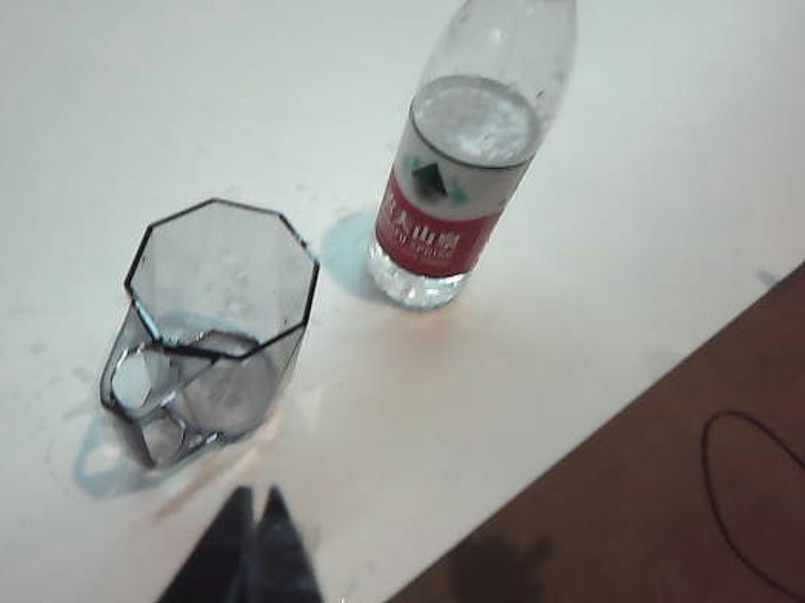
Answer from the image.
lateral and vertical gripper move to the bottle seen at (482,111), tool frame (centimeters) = right: 7.8; down: 2.5
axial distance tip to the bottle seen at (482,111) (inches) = 9.4
